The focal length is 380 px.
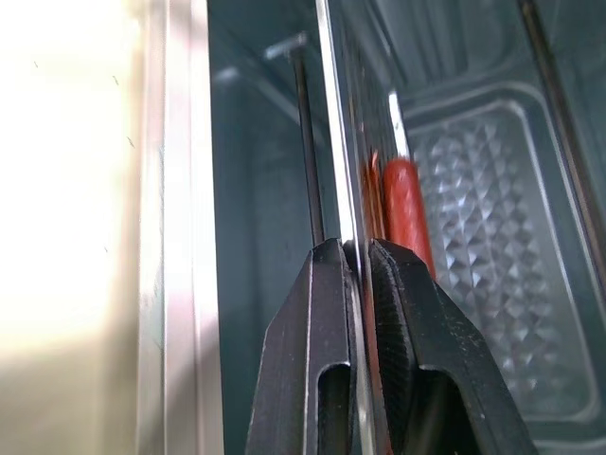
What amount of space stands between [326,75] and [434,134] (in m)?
0.173

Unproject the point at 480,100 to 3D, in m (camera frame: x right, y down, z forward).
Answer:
(0.121, -0.084, 0.247)

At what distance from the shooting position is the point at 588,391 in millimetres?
210

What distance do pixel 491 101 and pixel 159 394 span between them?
9.97 inches

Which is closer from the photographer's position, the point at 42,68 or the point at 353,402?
the point at 353,402

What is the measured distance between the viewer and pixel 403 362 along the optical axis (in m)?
0.061

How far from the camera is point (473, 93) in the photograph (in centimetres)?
24.8

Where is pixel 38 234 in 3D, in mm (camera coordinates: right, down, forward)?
(-85, 3, 120)

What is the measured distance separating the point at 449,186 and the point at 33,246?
0.229m

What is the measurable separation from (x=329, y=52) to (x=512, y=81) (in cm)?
18.2

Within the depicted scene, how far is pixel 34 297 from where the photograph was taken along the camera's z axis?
115 millimetres

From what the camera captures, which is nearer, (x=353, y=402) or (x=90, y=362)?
(x=353, y=402)

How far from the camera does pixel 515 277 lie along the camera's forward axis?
0.235m

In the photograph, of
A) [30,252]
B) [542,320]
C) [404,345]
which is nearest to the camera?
[404,345]

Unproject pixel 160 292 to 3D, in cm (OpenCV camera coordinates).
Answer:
(-4.1, 1.9, 10.9)

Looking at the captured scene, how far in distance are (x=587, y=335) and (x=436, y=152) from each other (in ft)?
0.465

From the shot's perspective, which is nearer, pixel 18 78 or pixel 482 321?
pixel 18 78

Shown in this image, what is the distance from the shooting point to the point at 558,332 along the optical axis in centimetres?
22.1

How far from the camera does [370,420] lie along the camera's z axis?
0.078m

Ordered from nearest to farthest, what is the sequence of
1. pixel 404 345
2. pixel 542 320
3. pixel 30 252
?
pixel 404 345, pixel 30 252, pixel 542 320

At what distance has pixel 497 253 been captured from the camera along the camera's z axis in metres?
0.238

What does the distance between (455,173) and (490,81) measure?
0.064 m

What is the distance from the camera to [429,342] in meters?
0.061
